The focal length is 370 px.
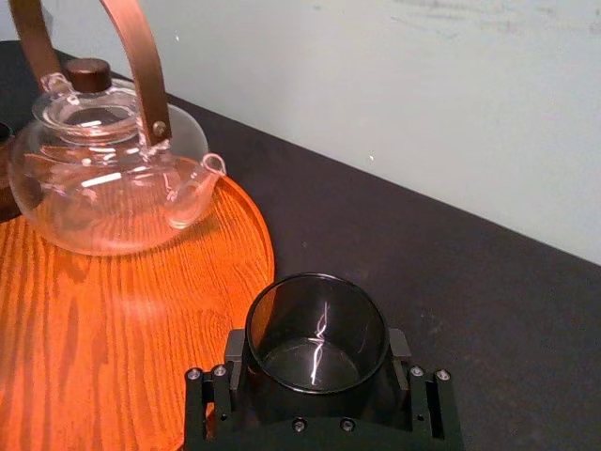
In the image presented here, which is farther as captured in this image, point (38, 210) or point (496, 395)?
point (38, 210)

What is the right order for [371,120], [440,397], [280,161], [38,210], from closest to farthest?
[440,397] < [38,210] < [371,120] < [280,161]

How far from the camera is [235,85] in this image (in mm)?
453

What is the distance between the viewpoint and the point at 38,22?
0.25 m

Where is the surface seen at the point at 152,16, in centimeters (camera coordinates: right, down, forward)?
(-19.6, -28.1, 47.9)

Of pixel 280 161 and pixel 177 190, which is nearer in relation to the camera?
pixel 177 190

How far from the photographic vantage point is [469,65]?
0.30 meters

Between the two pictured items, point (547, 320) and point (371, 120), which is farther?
point (371, 120)

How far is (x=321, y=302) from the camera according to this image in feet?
0.67

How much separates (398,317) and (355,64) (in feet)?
0.79

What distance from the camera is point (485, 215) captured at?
1.151ft

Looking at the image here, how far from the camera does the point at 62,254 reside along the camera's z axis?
0.899 feet

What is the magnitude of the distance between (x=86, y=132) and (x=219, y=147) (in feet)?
0.65

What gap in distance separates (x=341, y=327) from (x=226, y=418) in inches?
3.25

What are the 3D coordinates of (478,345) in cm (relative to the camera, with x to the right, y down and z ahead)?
(11.5, 7.5, 24.1)

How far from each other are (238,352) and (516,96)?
284 mm

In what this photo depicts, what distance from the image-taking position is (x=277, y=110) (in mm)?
435

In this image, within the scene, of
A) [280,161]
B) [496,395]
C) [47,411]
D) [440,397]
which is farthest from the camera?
[280,161]

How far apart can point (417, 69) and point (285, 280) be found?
238 millimetres

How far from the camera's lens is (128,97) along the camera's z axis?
0.845 feet

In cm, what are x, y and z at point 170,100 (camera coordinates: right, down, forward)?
(-18.7, -18.5, 52.0)

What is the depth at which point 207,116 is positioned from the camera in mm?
483

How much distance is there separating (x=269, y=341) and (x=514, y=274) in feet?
0.68
